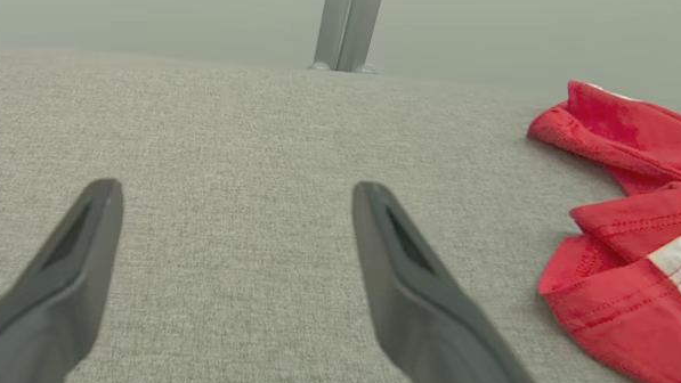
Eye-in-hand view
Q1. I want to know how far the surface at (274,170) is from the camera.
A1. approximately 307 millimetres

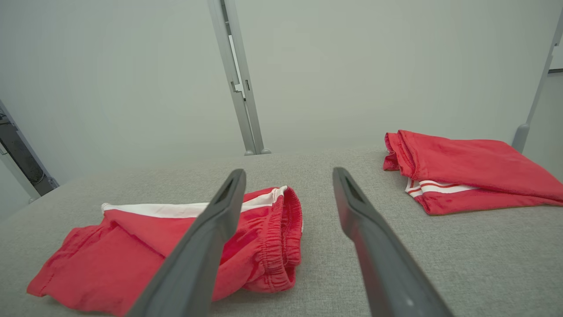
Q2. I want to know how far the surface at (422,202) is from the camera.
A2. approximately 281 millimetres

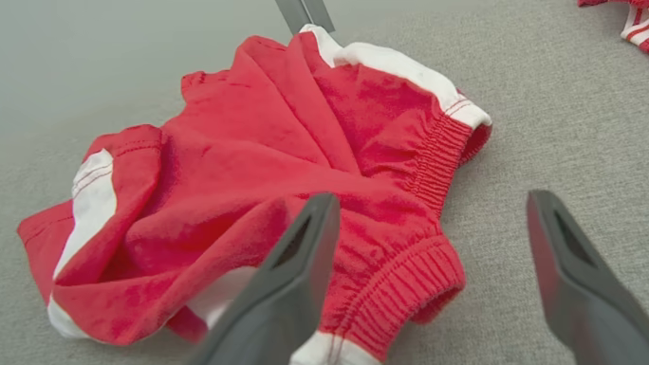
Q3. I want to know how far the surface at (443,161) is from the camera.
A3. approximately 214 millimetres

